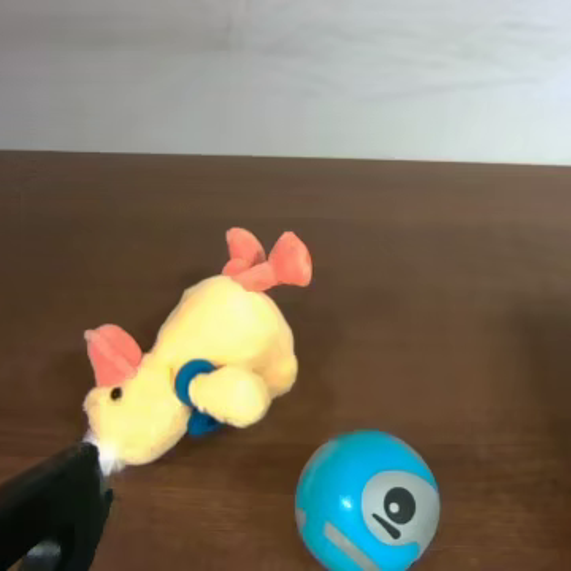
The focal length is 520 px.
Prompt: Moving left or right — which one takes the gripper toward the yellow plush duck?
A. left B. right
Response: A

Prompt: Approaching the blue ball: gripper up or down in frame?
A. up B. down
Response: B

Prompt: I need the image direction: is the blue ball up or down from the yellow plush duck in this shot?
A. up B. down
Response: B

Prompt: After the gripper moves 20 centimetres in its pointing direction, are the fingertips short of the point level with the blue ball?
A. Yes B. No
Response: B

Prompt: moving the gripper 40 centimetres forward: do the fingertips end up short of the yellow plush duck?
A. No B. Yes
Response: A

Prompt: The blue ball stays put; if you carried the yellow plush duck there, would you move it right or left across the image?
A. right B. left
Response: A

